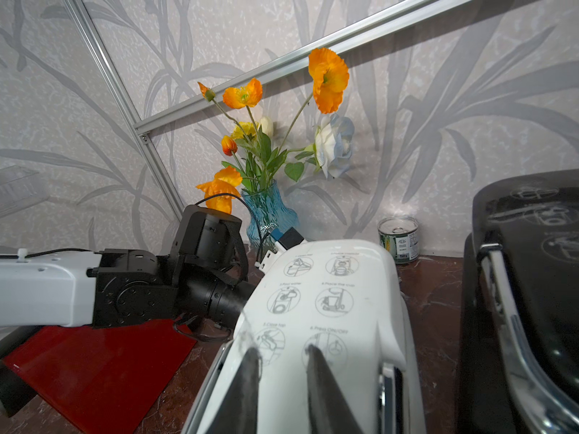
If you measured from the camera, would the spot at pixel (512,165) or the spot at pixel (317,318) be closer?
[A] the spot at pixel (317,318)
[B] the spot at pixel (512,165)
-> [A] the spot at pixel (317,318)
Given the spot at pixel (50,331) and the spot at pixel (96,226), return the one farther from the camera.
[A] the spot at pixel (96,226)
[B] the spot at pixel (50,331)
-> [A] the spot at pixel (96,226)
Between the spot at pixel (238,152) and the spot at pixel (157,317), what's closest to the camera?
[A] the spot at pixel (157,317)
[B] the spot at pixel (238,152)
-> [A] the spot at pixel (157,317)
